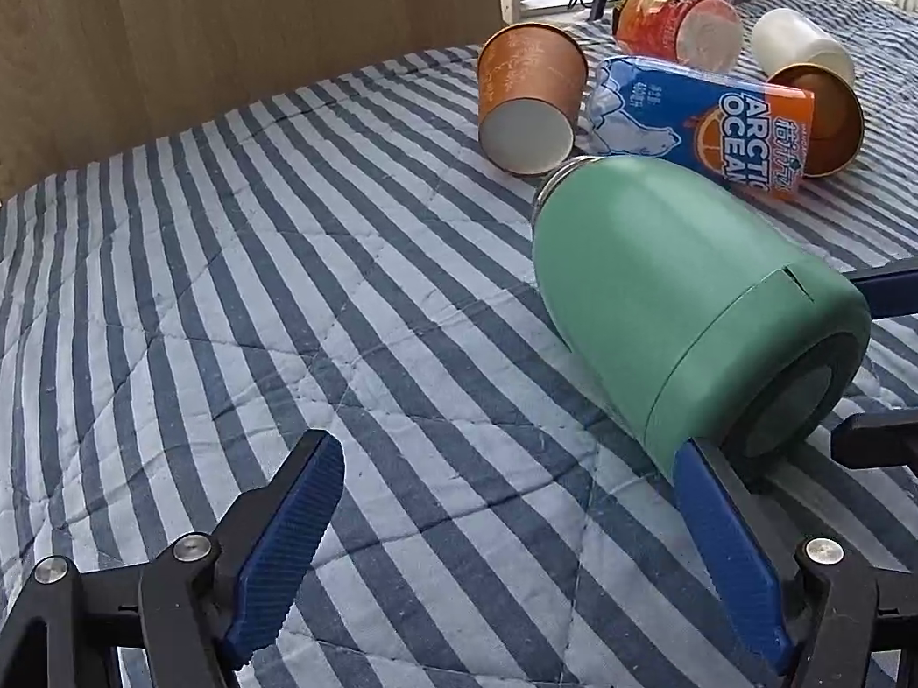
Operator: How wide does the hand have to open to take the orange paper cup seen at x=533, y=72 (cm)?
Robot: Something like 5.7 centimetres.
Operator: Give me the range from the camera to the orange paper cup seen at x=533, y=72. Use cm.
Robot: Maybe 27.8 centimetres.
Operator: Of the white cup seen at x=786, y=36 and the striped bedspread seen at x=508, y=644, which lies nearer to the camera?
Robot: That's the striped bedspread.
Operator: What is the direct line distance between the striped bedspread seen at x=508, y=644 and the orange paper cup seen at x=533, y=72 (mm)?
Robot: The distance is about 265 millimetres.
